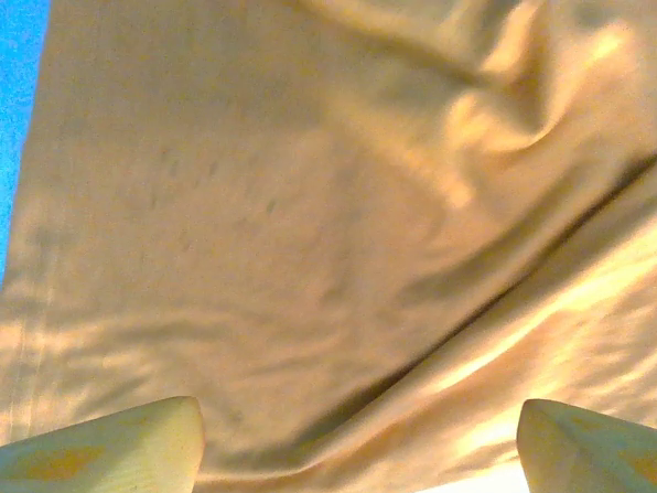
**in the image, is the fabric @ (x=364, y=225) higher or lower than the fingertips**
Higher.

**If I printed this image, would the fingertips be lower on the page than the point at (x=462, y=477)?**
No.

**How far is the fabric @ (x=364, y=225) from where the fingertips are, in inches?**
5 inches.

